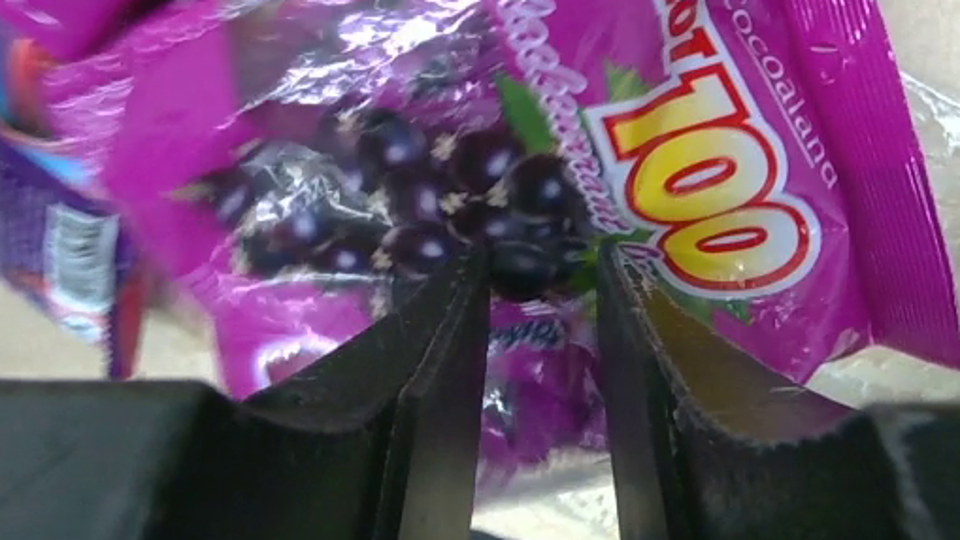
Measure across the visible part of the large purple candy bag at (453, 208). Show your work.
Real size ≈ 14.0 cm
Endpoints: (210, 308), (882, 34)
Size in pixels = √((882 - 210)² + (308 - 34)²) = 726 px
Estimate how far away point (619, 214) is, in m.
0.14
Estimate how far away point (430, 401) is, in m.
0.08
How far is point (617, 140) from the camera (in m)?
0.13
